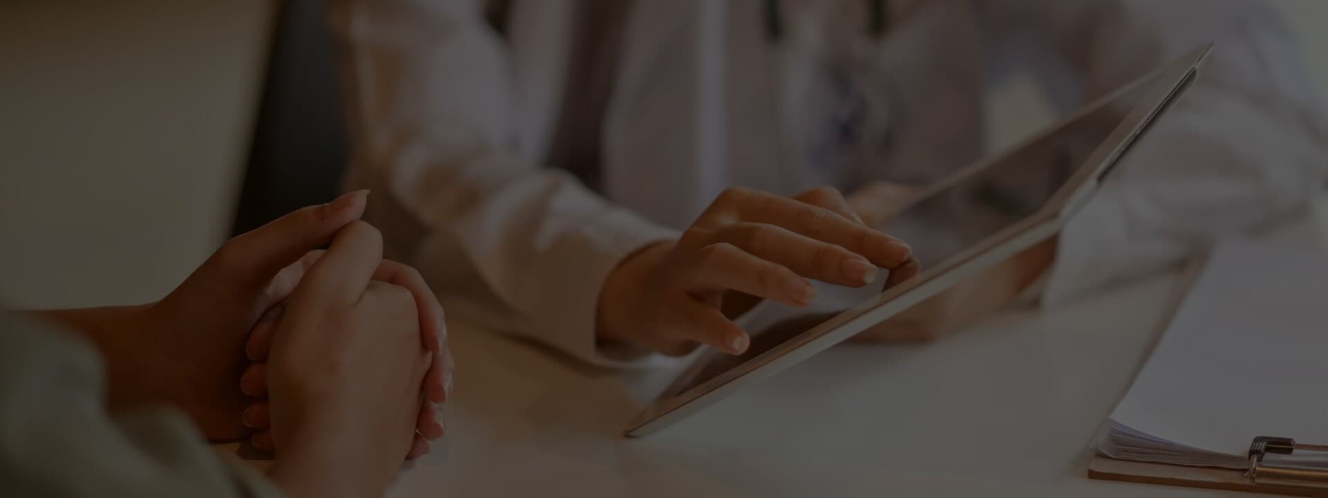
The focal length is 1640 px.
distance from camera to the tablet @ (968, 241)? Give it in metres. About 0.550 m.
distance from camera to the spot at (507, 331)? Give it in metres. About 0.675 m.
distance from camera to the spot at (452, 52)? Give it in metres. About 0.817 m.
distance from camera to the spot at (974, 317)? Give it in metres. About 0.675 m.
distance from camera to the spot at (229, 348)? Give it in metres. About 0.521 m.
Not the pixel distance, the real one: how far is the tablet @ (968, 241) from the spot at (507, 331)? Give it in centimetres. About 21.1 cm.
